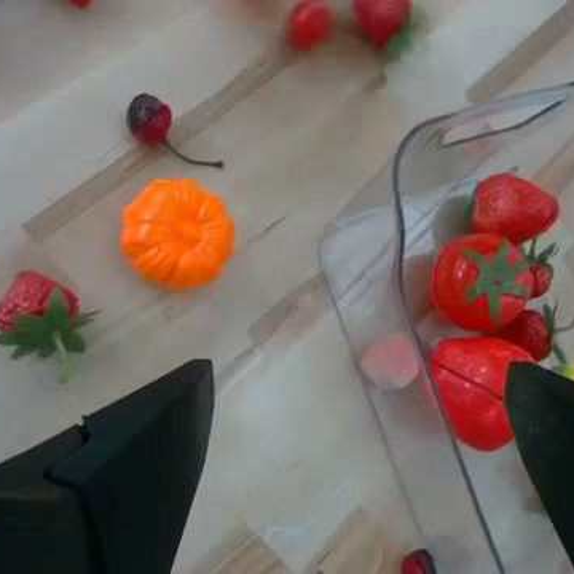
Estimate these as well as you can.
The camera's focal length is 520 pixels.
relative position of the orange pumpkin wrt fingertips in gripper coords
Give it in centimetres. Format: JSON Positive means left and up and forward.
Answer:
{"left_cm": 7.2, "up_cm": 0.6, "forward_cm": 13.1}
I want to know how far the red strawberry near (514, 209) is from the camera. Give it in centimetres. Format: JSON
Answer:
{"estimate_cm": 29.7}
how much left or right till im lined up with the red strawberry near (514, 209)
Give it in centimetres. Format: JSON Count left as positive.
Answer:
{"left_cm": -10.4}
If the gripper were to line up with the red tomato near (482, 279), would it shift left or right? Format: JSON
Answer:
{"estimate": "right"}
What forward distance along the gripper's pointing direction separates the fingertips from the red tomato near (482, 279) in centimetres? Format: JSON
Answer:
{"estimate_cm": 16.2}
